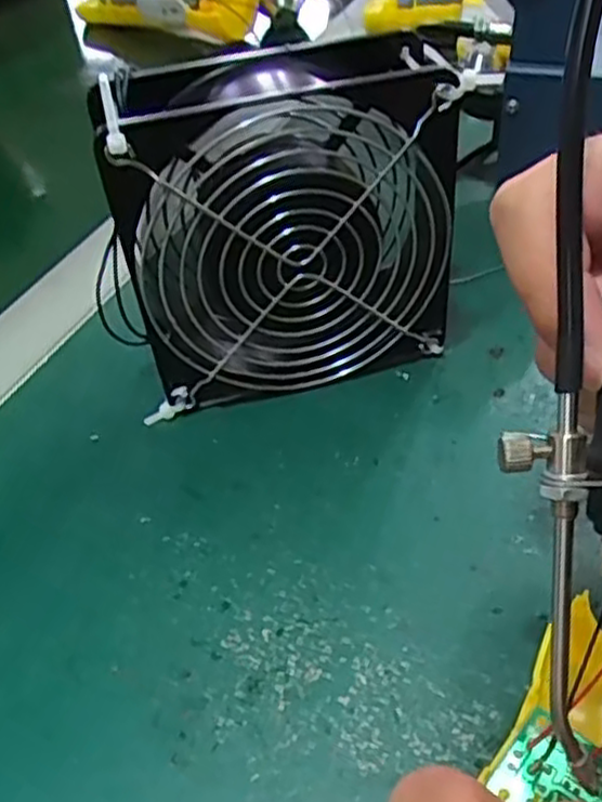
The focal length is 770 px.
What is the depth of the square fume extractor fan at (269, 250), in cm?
29.7
